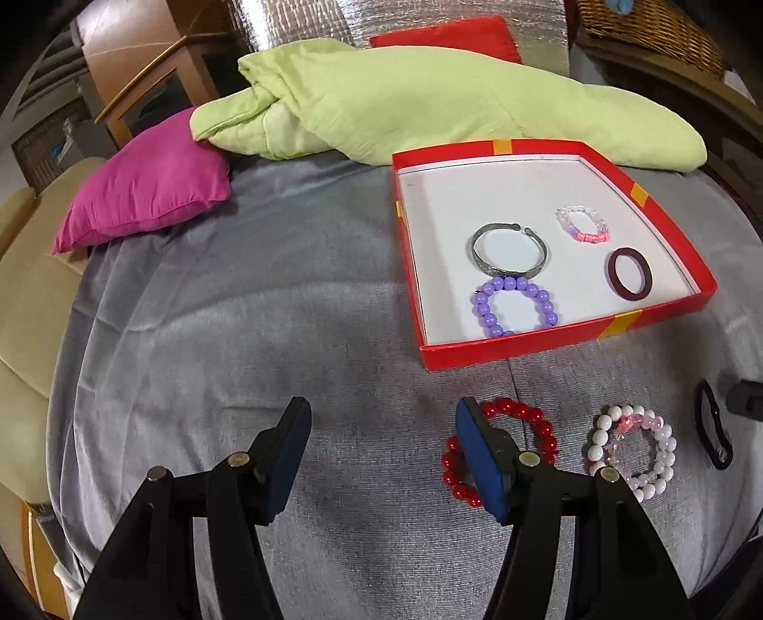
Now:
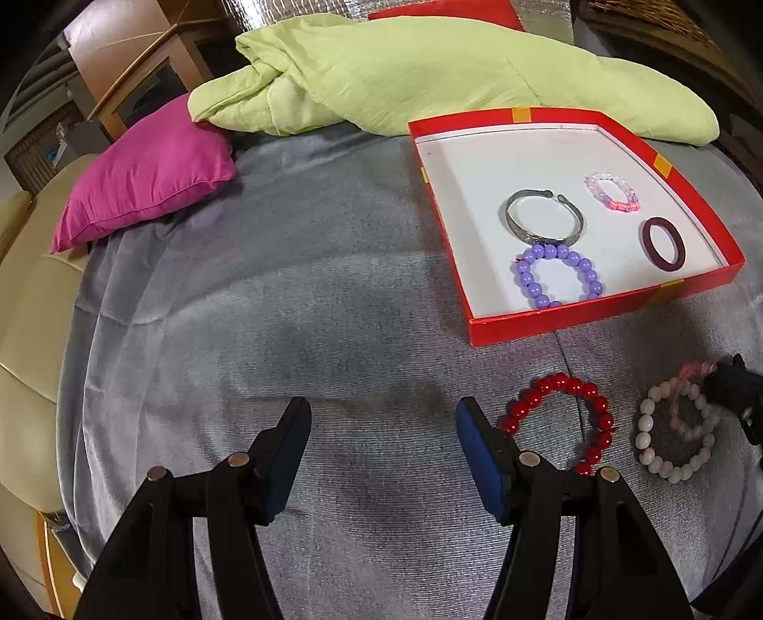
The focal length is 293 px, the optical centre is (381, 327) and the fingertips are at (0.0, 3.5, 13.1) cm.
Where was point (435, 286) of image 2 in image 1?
[399, 315]
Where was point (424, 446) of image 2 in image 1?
[376, 457]
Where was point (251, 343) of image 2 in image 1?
[233, 357]
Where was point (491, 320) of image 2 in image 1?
[440, 347]
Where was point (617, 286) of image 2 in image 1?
[574, 316]
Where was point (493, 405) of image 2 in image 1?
[441, 424]
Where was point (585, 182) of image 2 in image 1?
[556, 215]
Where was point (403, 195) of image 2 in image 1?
[380, 227]
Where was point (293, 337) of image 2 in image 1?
[271, 355]
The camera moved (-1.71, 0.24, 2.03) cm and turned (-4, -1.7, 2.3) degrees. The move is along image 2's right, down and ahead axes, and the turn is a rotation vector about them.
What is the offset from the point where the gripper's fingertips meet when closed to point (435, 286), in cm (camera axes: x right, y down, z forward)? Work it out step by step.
Match in image 1: (399, 315)
Lens distortion: small
Without the rotation = (399, 315) rotated by (4, 1.7, -2.3) degrees = (407, 293)
Shift in x = 407 - 435 = -28 px
Pixels from centre = 407 - 381 = 26 px
Depth = (focal length * move right - pixels from centre * move ahead) / shift = (293 * (-1.71) - 26 * 2.03) / (-28) = (-501.03 - 52.78) / (-28) = -553.81 / (-28) = 19.8 cm
Right of the camera = (x - centre x) * depth / focal length = (435 - 381) * 19.8 / 293 = 3.6 cm
Down from the camera = (y - centre y) * depth / focal length = (286 - 327) * 19.8 / 293 = -2.8 cm
Offset = (right, down, depth) - fingertips = (3.6, -2.8, 19.8) - (0.0, 3.5, 13.1) = (3.6, -6.3, 6.7) cm
Between the fingers? no
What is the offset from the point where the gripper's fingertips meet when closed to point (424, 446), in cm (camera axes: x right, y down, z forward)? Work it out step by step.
Match in image 1: (376, 457)
Lens distortion: small
Without the rotation = (376, 457) rotated by (4, 1.7, -2.3) degrees = (389, 433)
Shift in x = 389 - 424 = -35 px
Pixels from centre = 389 - 381 = 8 px
Depth = (focal length * move right - pixels from centre * move ahead) / shift = (293 * (-1.71) - 8 * 2.03) / (-35) = (-501.03 - 16.24) / (-35) = -517.27 / (-35) = 14.8 cm
Right of the camera: about 2.3 cm
Down from the camera: about 6.4 cm
Offset = (right, down, depth) - fingertips = (2.3, 6.4, 14.8) - (0.0, 3.5, 13.1) = (2.3, 2.9, 1.7) cm
Between the fingers? no
